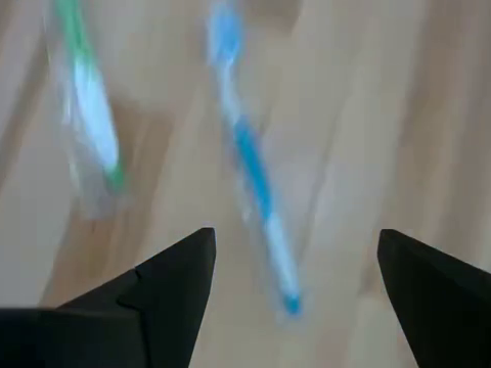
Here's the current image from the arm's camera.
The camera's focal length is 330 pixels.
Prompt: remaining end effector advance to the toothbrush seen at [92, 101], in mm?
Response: 84 mm.

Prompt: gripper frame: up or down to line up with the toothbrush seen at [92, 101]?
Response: Up.

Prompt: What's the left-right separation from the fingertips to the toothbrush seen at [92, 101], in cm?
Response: Left: 10.2 cm.

